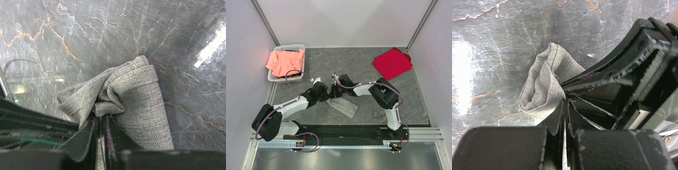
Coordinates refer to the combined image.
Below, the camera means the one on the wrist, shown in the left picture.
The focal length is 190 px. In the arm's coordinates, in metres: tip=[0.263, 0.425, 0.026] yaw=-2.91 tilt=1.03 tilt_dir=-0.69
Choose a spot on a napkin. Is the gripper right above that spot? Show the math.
Napkin: pixel (141, 100)
Going straight down, the gripper lands at: (101, 116)
Error right in the image: about 0.037 m
Error up in the image: about 0.018 m
Image right, in the arm's axes = (cos(yaw), sin(yaw)) = (cos(-2.91), sin(-2.91)) = (-0.973, -0.230)
Image up, in the arm's axes = (-sin(yaw), cos(yaw)) = (0.230, -0.973)
Move = error right * image right + error up * image up = 0.037 * (-0.973, -0.230) + 0.018 * (0.230, -0.973) = (-0.032, -0.026) m
Target = tip + move = (0.263, 0.425) + (-0.032, -0.026) = (0.231, 0.399) m
Distance to move = sqrt((-0.032)^2 + (-0.026)^2) = 0.041 m
Lined up (within 0.02 m)? 0.041 >= 0.02, so no
